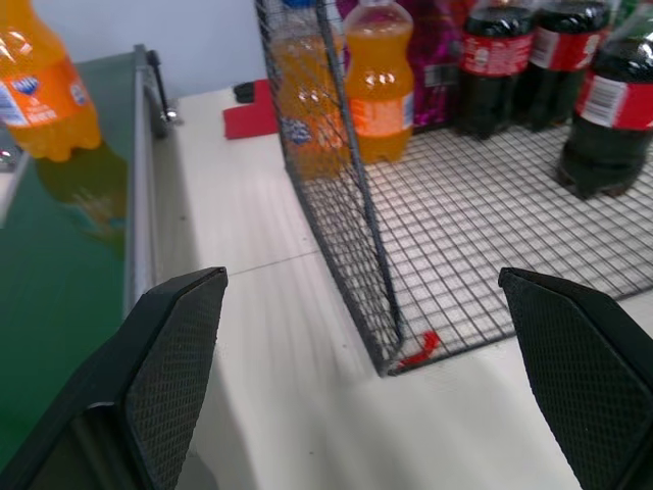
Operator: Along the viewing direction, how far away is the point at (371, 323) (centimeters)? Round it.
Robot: The z-distance from the camera to the point at (371, 323) is 26 cm.
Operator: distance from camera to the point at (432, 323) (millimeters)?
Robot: The point at (432, 323) is at a depth of 257 mm.
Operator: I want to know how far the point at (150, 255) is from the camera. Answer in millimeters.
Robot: The distance from the camera to the point at (150, 255) is 226 mm.
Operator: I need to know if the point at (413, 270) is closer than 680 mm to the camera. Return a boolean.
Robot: True
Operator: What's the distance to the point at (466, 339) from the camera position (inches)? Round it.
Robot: From the viewpoint of this photo, the point at (466, 339) is 10 in away.
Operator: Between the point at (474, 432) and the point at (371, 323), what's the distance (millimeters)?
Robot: The point at (474, 432) and the point at (371, 323) are 83 mm apart.
